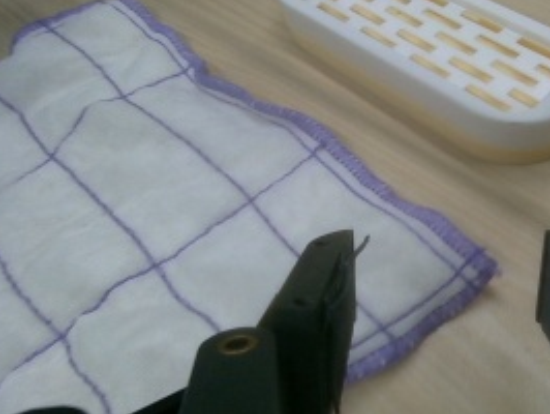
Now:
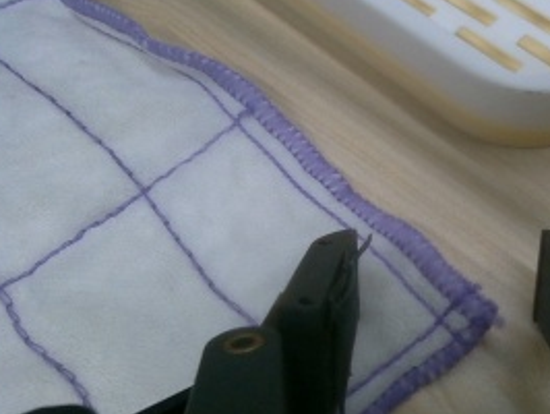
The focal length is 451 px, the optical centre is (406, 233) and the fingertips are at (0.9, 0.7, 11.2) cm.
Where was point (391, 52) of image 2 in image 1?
[421, 103]
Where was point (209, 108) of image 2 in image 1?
[294, 145]
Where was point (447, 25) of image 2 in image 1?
[459, 84]
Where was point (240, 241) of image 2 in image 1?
[318, 229]
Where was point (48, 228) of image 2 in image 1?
[187, 226]
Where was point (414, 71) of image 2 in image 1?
[436, 114]
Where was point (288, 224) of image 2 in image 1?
[350, 217]
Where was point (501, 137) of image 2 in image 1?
[499, 157]
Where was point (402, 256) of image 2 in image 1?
[429, 230]
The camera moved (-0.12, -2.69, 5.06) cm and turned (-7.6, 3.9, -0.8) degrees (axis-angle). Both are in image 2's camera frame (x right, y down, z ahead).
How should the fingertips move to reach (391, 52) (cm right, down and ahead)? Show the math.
Same point in image 1: (421, 103)
Lens distortion: small
Corrected for the turn = (421, 103) rotated by (7.6, -3.9, 0.8) degrees = (393, 35)
Disparity in y = 35 - 52 = -17 px
Pixels from centre = 35 - 233 = -198 px
Depth = (focal length · move down - pixels from centre · move ahead) / disparity = (451 · (-2.69) - (-198) · 5.06) / (-17) = (-1213.19 - (-1001.88)) / (-17) = -211.31 / (-17) = 12.4 cm
Right of the camera = (x - centre x) · depth / focal length = (391 - 406) · 12.4 / 451 = -0.4 cm
Down from the camera = (y - centre y) · depth / focal length = (52 - 233) · 12.4 / 451 = -5.0 cm
Offset = (right, down, depth) - fingertips = (-0.4, -5.0, 12.4) - (0.9, 0.7, 11.2) = (-1.3, -5.7, 1.2) cm
Is that point where the fingertips would close? no
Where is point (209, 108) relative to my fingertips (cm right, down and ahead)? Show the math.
Same point in image 1: (294, 145)
Lens distortion: small
Corrected for the turn = (294, 145) rotated by (7.6, -3.9, 0.8) degrees = (258, 76)
Disparity in x = 258 - 209 = 49 px
Pixels from centre = 258 - 406 = -148 px
Depth = (focal length · move right - pixels from centre · move ahead) / disparity = (451 · (-0.12) - (-148) · 5.06) / 49 = (-54.12 - (-748.88)) / 49 = 694.76 / 49 = 14.2 cm
Right of the camera = (x - centre x) · depth / focal length = (209 - 406) · 14.2 / 451 = -6.2 cm
Down from the camera = (y - centre y) · depth / focal length = (108 - 233) · 14.2 / 451 = -3.9 cm
Offset = (right, down, depth) - fingertips = (-6.2, -3.9, 14.2) - (0.9, 0.7, 11.2) = (-7.1, -4.6, 3.0) cm
Is that point where the fingertips would close? no
